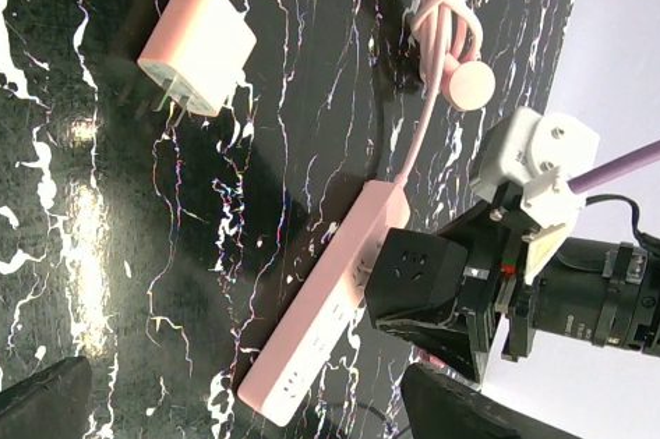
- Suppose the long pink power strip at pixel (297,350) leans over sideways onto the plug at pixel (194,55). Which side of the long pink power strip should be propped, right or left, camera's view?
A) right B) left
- B
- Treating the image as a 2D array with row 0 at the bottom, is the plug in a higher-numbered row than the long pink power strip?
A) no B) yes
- B
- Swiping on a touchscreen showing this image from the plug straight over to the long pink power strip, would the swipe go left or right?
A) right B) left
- A
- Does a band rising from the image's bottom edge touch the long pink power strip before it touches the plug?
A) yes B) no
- A
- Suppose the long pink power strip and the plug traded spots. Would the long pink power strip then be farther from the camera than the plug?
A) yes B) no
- B
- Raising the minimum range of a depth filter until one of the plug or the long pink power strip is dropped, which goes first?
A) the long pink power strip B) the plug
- B
